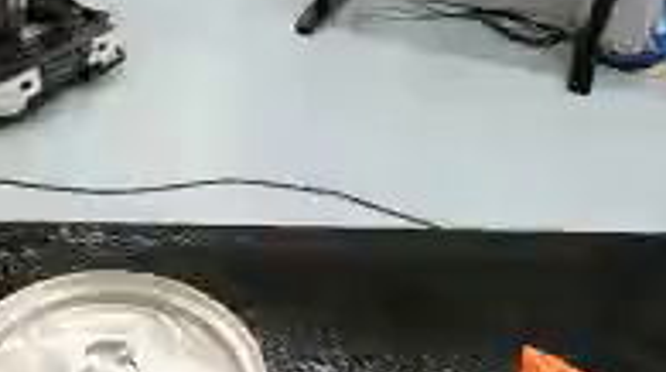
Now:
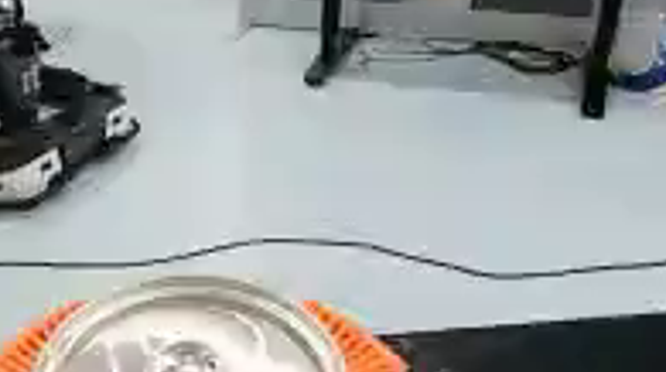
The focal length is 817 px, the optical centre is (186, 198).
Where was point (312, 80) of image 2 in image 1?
[303, 27]
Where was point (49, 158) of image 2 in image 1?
[30, 77]
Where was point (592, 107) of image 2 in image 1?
[579, 82]
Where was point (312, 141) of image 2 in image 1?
[298, 89]
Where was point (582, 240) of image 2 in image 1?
[555, 210]
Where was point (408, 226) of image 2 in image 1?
[385, 181]
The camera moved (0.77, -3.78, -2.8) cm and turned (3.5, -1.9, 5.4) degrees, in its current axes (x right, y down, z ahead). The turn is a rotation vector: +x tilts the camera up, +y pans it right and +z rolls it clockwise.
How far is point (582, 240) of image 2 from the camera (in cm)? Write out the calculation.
Same point in image 1: (555, 210)
Lens distortion: small
With the camera's turn undone = (555, 210) rotated by (-3.5, 1.9, -5.4) degrees = (591, 224)
Parallax in y = 224 - 240 = -16 px
Pixels from centre = 224 - 198 = 26 px
Depth = (focal length * move down - pixels from centre * move ahead) / parallax = (817 * (-3.78) - 26 * (-2.8)) / (-16) = (-3088.26 - (-72.8)) / (-16) = -3015.46 / (-16) = 188.5 cm
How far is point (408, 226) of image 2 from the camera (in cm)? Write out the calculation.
Same point in image 1: (385, 181)
Lens distortion: small
With the camera's turn undone = (385, 181) rotated by (-3.5, 1.9, -5.4) degrees = (414, 211)
Parallax in y = 211 - 226 = -15 px
Pixels from centre = 211 - 198 = 13 px
Depth = (focal length * move down - pixels from centre * move ahead) / parallax = (817 * (-3.78) - 13 * (-2.8)) / (-15) = (-3088.26 - (-36.4)) / (-15) = -3051.86 / (-15) = 203.5 cm
